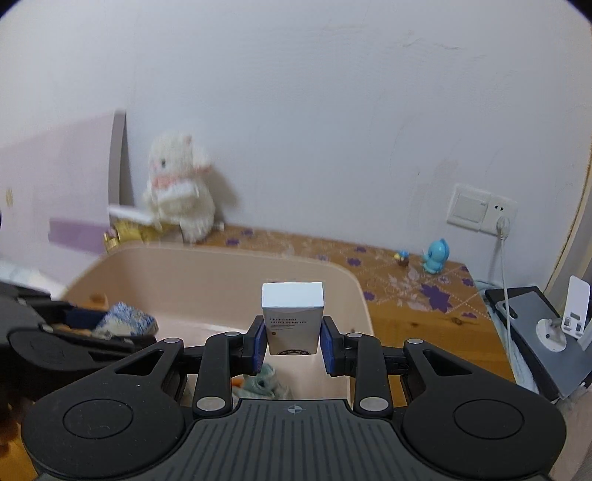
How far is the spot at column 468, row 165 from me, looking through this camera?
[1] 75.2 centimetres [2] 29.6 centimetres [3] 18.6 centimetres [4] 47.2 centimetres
4

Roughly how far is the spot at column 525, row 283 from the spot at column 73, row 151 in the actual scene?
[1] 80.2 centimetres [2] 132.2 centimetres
2

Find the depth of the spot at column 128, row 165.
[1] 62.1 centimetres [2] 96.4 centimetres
1

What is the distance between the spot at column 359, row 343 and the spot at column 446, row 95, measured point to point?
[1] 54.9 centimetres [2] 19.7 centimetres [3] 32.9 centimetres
1

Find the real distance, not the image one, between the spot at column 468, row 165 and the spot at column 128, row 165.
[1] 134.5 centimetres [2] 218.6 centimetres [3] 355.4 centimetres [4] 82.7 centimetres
4

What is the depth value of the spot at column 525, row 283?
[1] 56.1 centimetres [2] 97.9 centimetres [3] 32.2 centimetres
1

